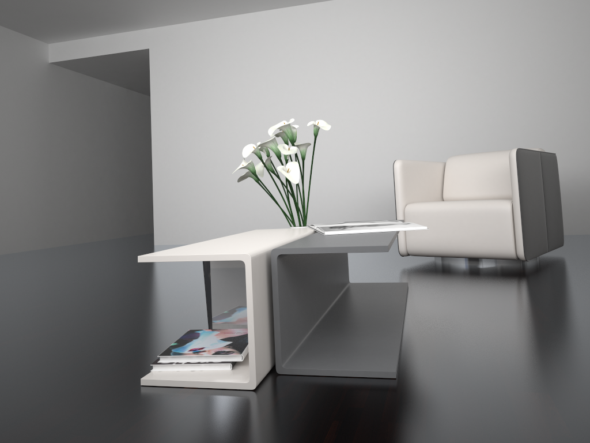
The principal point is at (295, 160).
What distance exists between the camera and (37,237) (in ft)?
19.4

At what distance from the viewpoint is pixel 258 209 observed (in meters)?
5.41

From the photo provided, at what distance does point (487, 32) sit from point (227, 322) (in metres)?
4.26

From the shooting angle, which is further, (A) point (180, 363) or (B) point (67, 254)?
(B) point (67, 254)

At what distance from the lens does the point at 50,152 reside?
6202mm

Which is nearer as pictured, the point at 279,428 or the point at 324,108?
the point at 279,428

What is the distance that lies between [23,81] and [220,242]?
5304 millimetres

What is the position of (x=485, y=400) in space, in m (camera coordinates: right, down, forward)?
(0.40, 0.50, 1.06)

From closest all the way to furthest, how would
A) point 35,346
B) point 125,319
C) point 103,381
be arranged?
point 103,381 → point 35,346 → point 125,319

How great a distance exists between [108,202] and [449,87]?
4.91 metres

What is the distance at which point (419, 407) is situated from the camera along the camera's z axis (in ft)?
3.42

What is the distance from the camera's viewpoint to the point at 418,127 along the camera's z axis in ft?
16.4

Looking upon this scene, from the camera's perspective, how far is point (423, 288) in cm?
234

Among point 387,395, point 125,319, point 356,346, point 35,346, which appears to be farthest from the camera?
point 125,319

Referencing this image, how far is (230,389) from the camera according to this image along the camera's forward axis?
1.19m

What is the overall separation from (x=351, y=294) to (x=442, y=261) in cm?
119

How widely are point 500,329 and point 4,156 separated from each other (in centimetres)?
551

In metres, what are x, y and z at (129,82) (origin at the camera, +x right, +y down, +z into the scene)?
(-2.43, -1.15, 7.43)

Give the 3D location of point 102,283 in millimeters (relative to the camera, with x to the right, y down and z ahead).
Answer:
(-1134, 722, 2984)

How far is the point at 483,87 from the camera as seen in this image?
4.86 m

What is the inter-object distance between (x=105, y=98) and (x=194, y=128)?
2350 millimetres

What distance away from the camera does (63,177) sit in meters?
6.38

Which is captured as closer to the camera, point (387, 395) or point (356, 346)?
point (387, 395)
